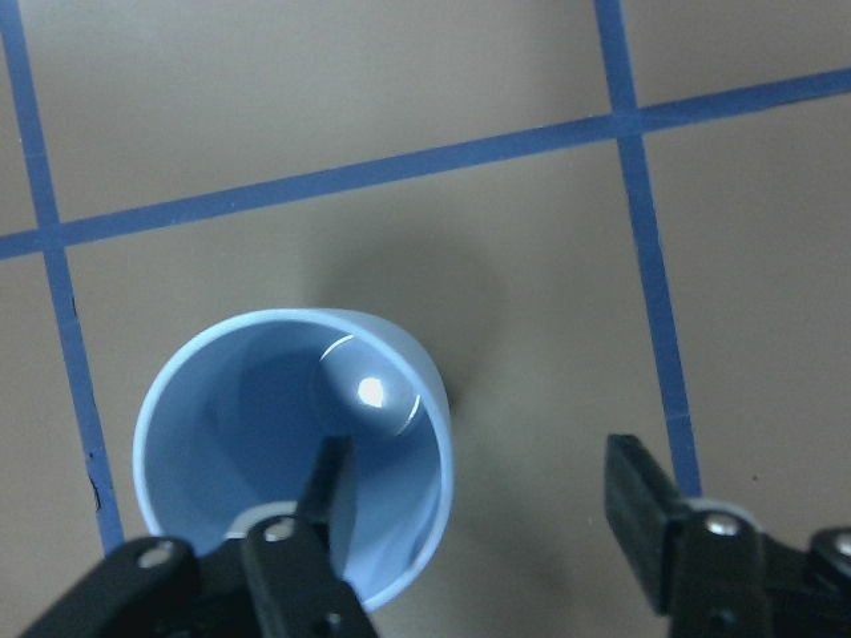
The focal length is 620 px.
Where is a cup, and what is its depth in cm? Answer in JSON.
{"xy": [241, 408], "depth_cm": 20.4}
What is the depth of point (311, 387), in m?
0.248
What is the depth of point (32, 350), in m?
0.260
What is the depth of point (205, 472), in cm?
18.3
